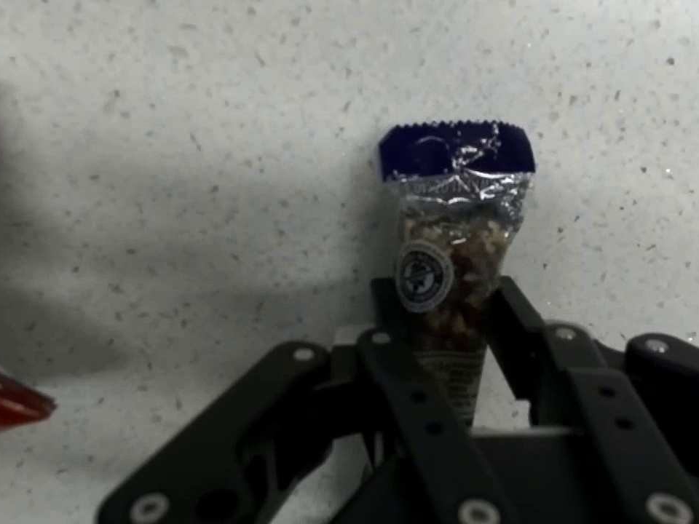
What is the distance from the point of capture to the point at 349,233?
0.547ft

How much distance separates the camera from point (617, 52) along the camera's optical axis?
0.15 m

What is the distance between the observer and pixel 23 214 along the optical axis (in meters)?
0.16

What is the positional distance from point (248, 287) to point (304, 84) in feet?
0.21

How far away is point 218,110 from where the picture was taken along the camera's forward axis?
152mm

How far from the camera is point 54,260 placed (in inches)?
6.42

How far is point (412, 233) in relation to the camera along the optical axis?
141 mm

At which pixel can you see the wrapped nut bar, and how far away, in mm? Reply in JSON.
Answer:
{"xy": [457, 284], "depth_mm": 143}

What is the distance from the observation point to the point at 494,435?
94mm

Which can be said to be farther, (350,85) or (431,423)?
(350,85)

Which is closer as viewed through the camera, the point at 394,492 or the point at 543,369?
the point at 394,492

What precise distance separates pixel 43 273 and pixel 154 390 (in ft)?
0.17

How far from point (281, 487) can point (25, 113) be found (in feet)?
0.41

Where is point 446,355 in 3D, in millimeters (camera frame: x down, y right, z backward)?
(26, 27, -150)

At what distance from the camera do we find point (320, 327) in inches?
6.94

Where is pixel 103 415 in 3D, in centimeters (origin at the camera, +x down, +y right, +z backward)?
(5.2, -8.4, -18.1)

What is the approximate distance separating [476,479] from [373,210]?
102 mm

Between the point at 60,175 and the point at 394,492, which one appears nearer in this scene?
the point at 394,492
